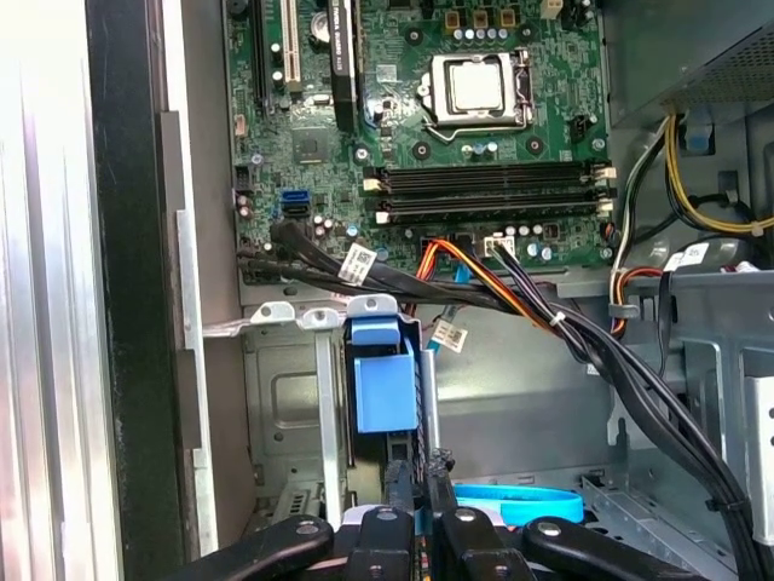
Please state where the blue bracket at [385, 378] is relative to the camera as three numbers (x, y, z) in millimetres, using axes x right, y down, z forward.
(-1, 29, 167)
